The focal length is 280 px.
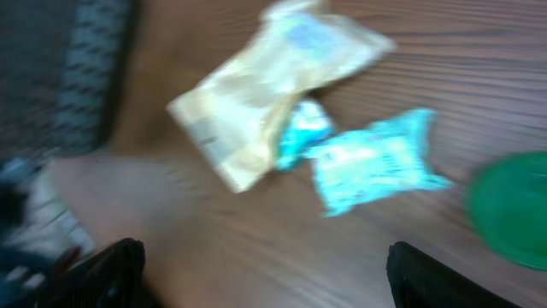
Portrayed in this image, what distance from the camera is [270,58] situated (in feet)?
1.047

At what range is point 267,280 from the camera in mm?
341

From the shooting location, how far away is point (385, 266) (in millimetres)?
268

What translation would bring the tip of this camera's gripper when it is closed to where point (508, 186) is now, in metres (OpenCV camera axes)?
(0.137, -0.016, 0.063)

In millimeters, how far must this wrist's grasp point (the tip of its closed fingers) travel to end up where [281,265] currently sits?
258

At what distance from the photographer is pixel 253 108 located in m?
0.307

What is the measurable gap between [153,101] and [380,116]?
400 millimetres

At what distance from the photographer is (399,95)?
272mm

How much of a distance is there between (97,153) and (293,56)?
1.734 ft

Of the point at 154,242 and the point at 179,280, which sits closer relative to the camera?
the point at 179,280

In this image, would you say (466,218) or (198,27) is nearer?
(466,218)

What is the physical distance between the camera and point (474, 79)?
0.785ft

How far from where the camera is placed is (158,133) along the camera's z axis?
49.0 centimetres

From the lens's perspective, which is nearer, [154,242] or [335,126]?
[335,126]

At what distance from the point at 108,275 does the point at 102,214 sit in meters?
0.599

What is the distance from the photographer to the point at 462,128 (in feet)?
0.792

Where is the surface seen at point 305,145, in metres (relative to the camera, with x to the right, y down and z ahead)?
(0.037, -0.008, 0.299)

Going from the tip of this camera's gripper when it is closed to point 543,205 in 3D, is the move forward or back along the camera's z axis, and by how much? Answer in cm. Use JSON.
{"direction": "forward", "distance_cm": 5.5}

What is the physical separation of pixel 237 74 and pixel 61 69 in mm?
329

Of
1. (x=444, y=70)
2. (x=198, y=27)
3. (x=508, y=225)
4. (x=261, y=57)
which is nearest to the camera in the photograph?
(x=508, y=225)

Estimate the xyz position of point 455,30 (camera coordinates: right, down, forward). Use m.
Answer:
(0.168, -0.111, 0.250)

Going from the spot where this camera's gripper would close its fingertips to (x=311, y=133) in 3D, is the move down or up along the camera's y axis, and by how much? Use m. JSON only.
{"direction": "up", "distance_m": 0.055}

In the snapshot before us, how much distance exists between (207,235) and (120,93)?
0.357 metres

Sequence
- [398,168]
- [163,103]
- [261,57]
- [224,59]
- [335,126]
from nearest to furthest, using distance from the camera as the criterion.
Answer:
[398,168] < [335,126] < [261,57] < [224,59] < [163,103]

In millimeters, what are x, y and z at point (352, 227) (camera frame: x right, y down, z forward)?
(85, 77, 288)

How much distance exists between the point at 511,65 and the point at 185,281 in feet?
1.534

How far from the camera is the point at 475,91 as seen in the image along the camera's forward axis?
0.238 meters
